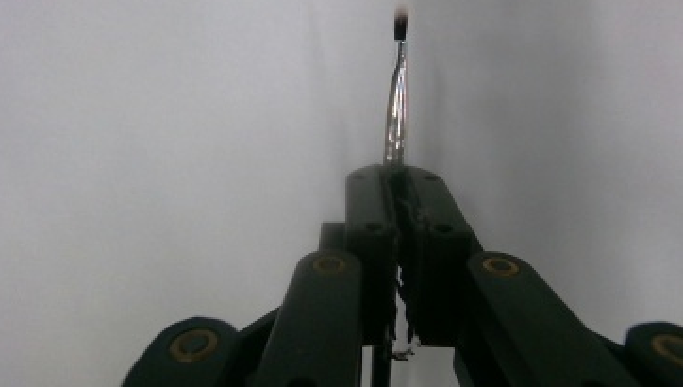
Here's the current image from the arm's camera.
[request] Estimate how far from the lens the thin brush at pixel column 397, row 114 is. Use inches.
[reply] Approximately 4.5 inches
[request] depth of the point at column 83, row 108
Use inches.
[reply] Approximately 5.2 inches
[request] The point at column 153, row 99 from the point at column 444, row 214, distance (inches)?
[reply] Approximately 3.9 inches
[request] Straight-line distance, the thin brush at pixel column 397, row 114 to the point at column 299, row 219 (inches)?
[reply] Approximately 1.9 inches
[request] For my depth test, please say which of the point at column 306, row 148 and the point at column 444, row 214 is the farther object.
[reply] The point at column 306, row 148
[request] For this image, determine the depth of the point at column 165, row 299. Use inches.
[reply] Approximately 5.6 inches
